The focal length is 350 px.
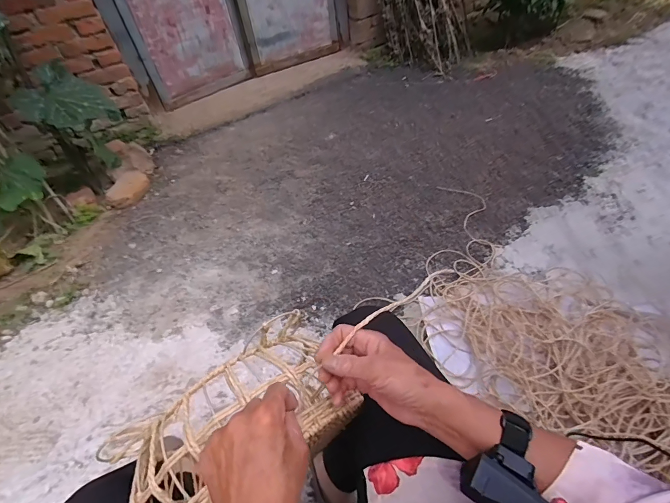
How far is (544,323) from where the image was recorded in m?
0.94

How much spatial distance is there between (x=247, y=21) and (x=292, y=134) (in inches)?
38.62

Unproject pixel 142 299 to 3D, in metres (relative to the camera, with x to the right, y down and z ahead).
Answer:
(-0.661, 0.164, 1.214)

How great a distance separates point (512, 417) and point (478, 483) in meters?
0.07

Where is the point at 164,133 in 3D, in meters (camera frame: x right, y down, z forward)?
(-1.018, -0.701, 2.112)

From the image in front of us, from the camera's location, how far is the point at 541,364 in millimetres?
875

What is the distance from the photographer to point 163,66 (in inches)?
81.01

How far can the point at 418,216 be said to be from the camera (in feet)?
4.58

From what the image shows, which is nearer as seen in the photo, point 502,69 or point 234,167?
point 234,167

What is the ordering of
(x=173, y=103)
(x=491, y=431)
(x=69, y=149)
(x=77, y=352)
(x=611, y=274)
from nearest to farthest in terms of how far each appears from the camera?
(x=491, y=431) < (x=77, y=352) < (x=611, y=274) < (x=69, y=149) < (x=173, y=103)

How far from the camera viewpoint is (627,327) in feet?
3.05

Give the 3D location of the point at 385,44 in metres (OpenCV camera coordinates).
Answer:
(0.367, -1.503, 2.569)

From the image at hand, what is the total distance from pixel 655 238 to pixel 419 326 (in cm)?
92.3

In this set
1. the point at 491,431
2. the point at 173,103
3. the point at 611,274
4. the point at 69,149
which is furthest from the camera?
the point at 173,103

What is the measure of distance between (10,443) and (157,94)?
1.88m

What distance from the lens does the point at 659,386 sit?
79.7 centimetres

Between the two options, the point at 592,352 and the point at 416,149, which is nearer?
the point at 592,352

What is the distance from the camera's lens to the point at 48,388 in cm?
102.0

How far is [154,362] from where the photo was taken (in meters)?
1.03

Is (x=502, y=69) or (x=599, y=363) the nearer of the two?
(x=599, y=363)

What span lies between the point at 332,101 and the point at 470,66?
1.01 m

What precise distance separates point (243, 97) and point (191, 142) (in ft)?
1.57

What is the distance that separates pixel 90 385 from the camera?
1007mm
